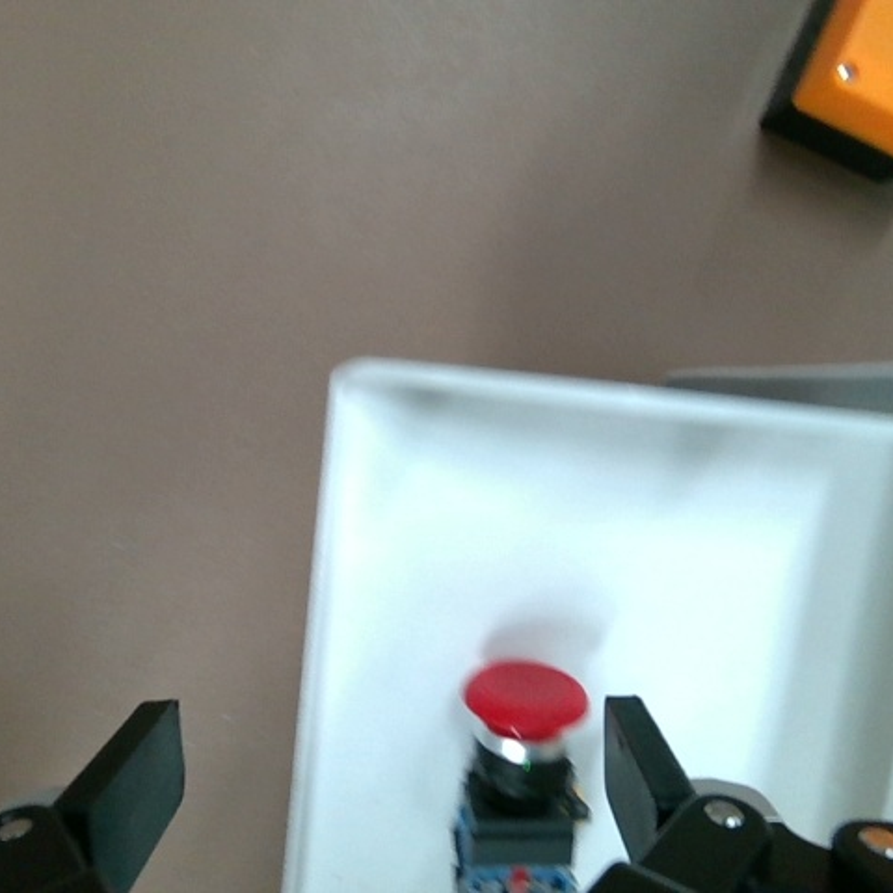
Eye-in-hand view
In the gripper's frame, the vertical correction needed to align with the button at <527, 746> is 3.3 cm down.
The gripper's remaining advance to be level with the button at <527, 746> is 4.3 cm.
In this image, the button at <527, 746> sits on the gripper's right.
